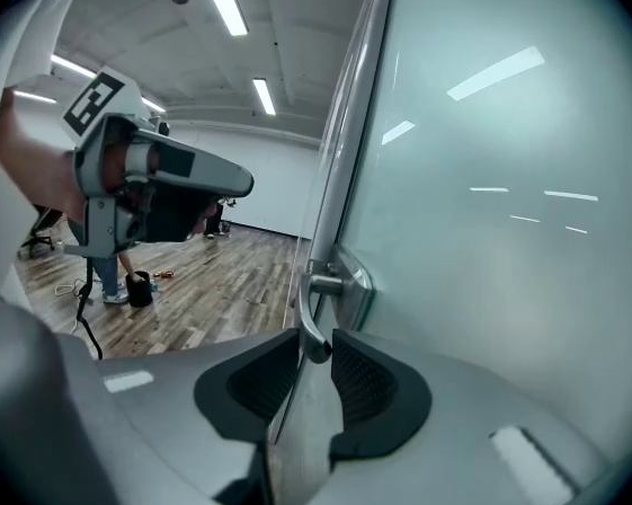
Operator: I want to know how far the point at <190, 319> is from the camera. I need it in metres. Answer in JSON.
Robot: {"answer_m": 1.21}
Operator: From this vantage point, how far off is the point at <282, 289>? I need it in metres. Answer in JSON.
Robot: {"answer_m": 2.08}
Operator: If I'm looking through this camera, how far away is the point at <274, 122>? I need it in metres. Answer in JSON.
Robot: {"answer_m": 3.48}
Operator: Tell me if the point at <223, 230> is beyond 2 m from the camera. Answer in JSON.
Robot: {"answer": true}
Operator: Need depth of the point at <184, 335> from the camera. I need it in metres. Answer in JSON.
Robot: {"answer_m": 1.05}
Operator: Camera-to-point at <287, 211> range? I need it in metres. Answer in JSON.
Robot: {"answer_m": 4.26}
